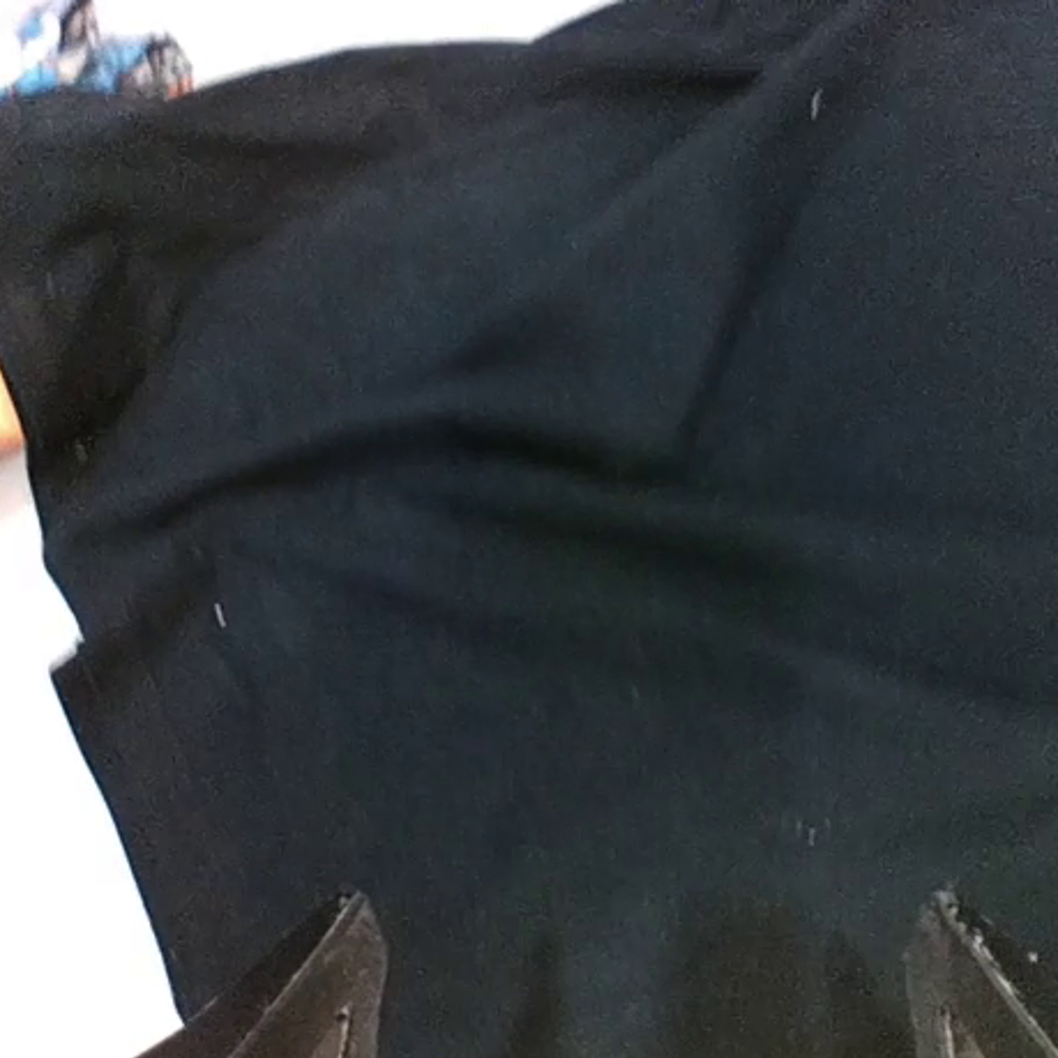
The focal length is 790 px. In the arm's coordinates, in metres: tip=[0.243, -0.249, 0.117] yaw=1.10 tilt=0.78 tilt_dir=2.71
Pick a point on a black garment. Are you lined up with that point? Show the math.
Black garment: pixel (660, 508)
Spot straight below the gripper: (661, 876)
Error right in the picture ≈ 0.000 m
Error up in the picture ≈ 0.106 m
Picture right, in the arm's axes = (cos(yaw), sin(yaw)) = (cos(1.10), sin(1.10)) = (0.454, 0.891)
Picture up, in the arm's axes = (-sin(yaw), cos(yaw)) = (-0.891, 0.454)
Move = error right × picture right + error up × picture up = 0.000 × (0.454, 0.891) + 0.106 × (-0.891, 0.454) = (-0.094, 0.048) m
Target = tip + move = (0.243, -0.249) + (-0.094, 0.048) = (0.149, -0.201) m
Length of the move = √((-0.094)² + 0.048²) = 0.106 m
Lined up (within 0.02 m)? 0.106 ≥ 0.02, so no
